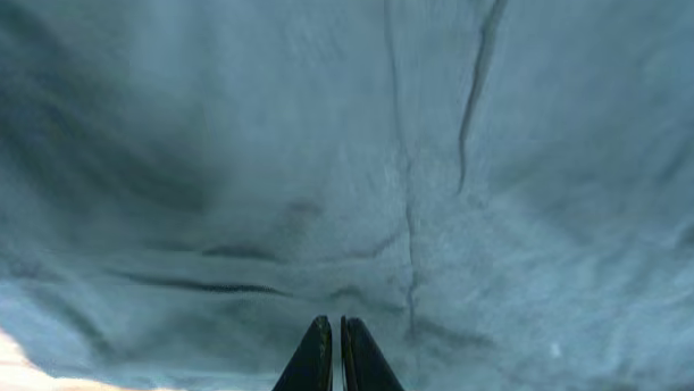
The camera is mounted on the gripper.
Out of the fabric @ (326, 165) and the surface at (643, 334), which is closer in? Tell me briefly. The nearer one is the fabric @ (326, 165).
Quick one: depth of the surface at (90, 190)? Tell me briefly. Its depth is about 20.8 cm.
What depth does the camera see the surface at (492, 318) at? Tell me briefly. That's 22.1 cm.
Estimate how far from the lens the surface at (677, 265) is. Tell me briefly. 18.2 cm from the camera.
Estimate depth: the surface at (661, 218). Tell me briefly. Estimated at 16.9 cm.
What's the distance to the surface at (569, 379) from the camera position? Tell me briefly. 24.3 cm or so.
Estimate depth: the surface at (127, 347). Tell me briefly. Maybe 29.9 cm.
